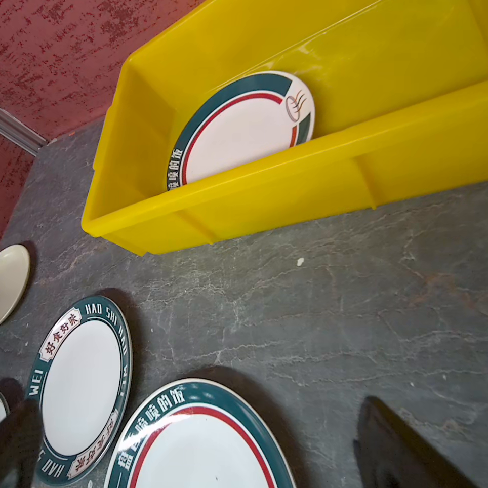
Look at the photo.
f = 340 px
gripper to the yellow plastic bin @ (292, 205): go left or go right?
right
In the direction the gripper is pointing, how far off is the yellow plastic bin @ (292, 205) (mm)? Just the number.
202
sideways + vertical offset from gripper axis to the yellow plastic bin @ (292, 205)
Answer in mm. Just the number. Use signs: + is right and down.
81, 23
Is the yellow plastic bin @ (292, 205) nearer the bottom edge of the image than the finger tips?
no
